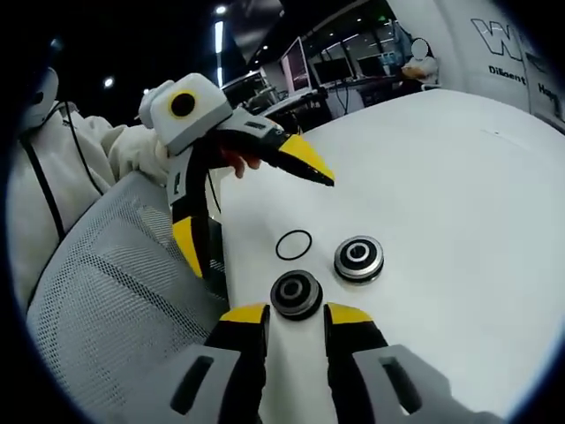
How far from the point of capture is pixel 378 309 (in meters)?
0.12

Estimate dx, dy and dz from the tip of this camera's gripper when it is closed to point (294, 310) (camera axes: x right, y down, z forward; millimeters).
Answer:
(-1, 10, 6)

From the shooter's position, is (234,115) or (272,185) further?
(272,185)

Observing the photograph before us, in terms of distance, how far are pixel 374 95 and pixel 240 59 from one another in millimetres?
3769

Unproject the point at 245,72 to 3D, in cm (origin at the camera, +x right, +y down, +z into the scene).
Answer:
(-119.3, -386.0, 382.5)

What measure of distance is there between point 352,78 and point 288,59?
222.1 cm

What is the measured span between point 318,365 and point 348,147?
37.1cm

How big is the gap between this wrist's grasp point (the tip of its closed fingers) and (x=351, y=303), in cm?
4.7

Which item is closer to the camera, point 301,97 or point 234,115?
point 234,115

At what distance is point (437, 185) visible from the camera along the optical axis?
0.18m

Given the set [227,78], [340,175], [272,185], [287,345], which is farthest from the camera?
[227,78]

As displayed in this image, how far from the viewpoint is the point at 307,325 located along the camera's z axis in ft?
0.44

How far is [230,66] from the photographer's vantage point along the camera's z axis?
3.42 m

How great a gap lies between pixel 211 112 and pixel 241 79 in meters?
5.33

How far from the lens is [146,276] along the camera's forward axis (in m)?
0.15

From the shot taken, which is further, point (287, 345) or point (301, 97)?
point (301, 97)

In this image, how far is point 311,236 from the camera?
211mm

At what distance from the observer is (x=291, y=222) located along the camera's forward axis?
0.804 feet

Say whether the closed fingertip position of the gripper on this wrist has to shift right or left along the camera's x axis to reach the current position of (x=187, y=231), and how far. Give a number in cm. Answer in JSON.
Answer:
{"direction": "left", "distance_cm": 8.1}

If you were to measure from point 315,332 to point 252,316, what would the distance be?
67mm

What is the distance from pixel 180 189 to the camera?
0.464ft

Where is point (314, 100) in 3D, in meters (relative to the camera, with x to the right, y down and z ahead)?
(0.101, -0.483, 0.664)

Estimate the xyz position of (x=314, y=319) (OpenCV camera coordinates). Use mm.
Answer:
(20, 83, 136)

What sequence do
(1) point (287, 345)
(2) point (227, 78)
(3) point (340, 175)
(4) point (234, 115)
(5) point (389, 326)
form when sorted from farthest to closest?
(2) point (227, 78)
(3) point (340, 175)
(4) point (234, 115)
(1) point (287, 345)
(5) point (389, 326)

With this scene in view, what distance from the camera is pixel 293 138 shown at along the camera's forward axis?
0.14 metres

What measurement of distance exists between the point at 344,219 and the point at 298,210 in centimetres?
7.1

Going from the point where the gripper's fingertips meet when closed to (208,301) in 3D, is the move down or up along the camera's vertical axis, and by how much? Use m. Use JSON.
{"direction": "down", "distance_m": 0.049}
